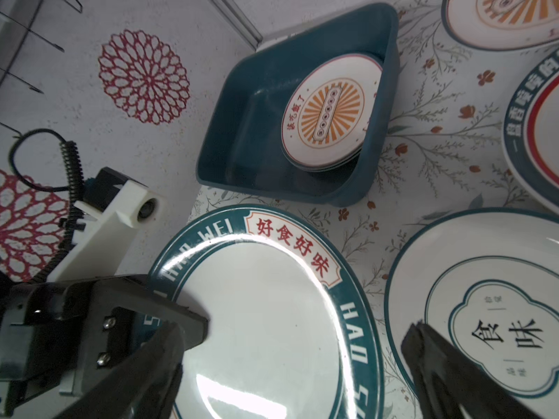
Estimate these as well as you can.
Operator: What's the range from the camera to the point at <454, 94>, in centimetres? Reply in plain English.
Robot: Roughly 25.3 centimeters.
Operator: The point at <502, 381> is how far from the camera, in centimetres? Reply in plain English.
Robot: Roughly 17.5 centimeters from the viewpoint.
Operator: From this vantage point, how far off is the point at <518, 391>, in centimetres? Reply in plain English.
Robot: Roughly 16.8 centimeters.
